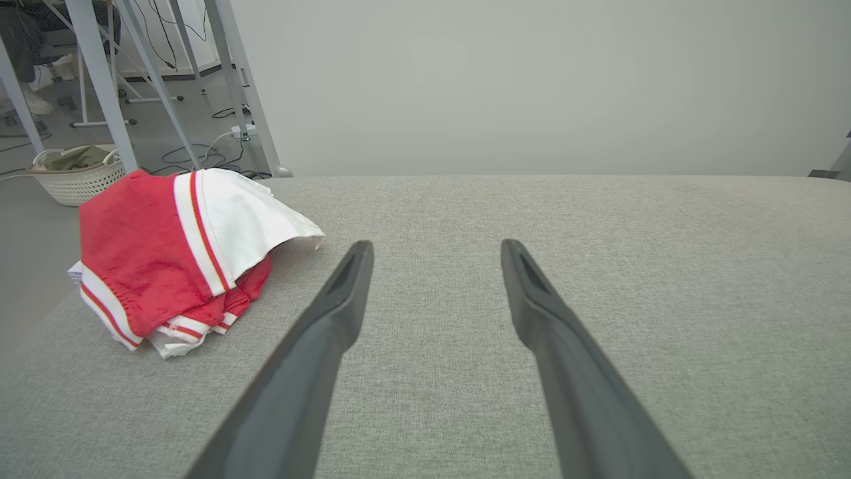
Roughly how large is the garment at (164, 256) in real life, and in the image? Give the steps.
Physical size ≈ 14.5 cm
Edge pixels: (100, 319), (246, 178)
Apparent size = √((246 - 100)² + (319 - 178)²) = 203 px
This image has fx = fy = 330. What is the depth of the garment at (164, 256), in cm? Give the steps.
Distance = focal length × physical size / apparent size = 330 × 14.5 / 203 = 23.6 cm
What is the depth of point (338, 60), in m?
0.583
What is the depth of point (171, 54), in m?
2.336
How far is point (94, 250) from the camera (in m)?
0.230
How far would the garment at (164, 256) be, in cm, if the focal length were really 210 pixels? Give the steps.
Distance = focal length × physical size / apparent size = 210 × 14.5 / 203 = 15.0 cm
